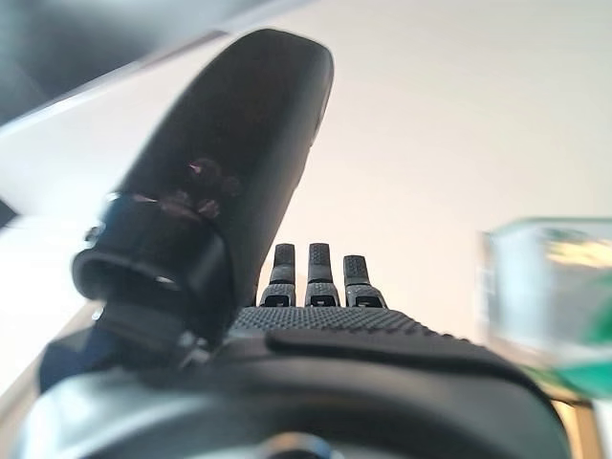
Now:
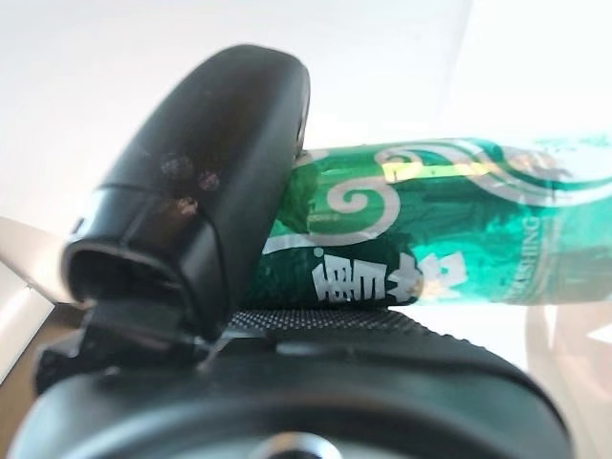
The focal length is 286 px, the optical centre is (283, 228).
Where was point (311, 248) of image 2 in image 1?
moved
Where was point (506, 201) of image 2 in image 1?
out of view
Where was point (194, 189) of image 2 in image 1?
moved
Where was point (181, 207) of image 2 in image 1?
moved
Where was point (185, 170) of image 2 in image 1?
moved
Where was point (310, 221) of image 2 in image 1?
out of view
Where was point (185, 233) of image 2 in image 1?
on the gripper
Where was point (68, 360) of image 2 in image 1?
on the gripper
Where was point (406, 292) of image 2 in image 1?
out of view
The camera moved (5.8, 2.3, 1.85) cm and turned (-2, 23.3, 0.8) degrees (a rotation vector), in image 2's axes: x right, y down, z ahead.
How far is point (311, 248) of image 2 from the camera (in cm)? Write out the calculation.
Match in image 1: it moved, so can't triangulate
Depth by eye ~ 8.1 cm
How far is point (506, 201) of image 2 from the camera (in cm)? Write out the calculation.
Match in image 1: out of view, so can't triangulate
Depth by eye ~ 7.7 cm
